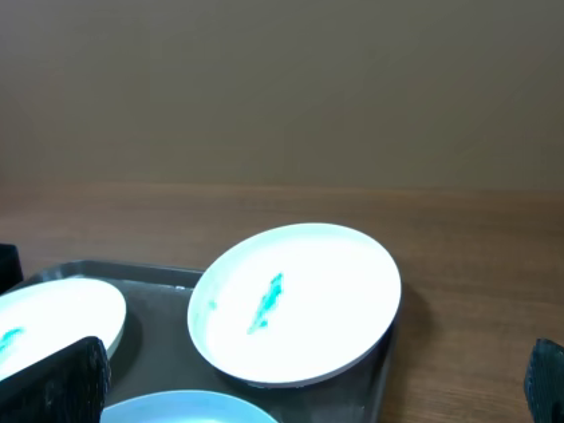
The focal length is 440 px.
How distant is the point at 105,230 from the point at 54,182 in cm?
29.8

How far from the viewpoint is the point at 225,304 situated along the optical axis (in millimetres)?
403

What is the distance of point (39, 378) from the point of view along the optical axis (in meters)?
0.08

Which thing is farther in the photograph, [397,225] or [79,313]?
[397,225]

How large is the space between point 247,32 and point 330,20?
0.385ft

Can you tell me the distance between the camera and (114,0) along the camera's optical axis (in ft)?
2.08

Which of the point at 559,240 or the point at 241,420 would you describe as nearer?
the point at 241,420

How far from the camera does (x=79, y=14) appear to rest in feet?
2.18

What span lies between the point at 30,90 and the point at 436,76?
66.8 cm

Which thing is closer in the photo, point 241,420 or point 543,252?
point 241,420

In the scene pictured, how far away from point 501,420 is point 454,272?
0.17m

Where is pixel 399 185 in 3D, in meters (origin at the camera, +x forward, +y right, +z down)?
(0.612, 0.170, -0.038)

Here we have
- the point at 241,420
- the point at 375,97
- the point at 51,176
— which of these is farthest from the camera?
the point at 51,176

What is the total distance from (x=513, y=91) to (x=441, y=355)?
0.35 m

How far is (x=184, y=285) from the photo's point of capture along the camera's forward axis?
46.3 centimetres

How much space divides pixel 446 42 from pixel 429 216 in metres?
0.21

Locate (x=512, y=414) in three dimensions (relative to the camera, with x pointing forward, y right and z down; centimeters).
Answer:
(27.6, 15.2, 13.3)

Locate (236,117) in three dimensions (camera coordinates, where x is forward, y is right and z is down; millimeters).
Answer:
(653, -66, -141)

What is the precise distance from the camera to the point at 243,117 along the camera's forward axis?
0.65m

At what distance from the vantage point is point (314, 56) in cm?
56.9

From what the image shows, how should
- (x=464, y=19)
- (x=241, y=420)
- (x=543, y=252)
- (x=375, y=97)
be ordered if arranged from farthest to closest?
(x=375, y=97), (x=464, y=19), (x=543, y=252), (x=241, y=420)

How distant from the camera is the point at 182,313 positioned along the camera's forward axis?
422mm

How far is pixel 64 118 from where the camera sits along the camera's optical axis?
2.528 feet
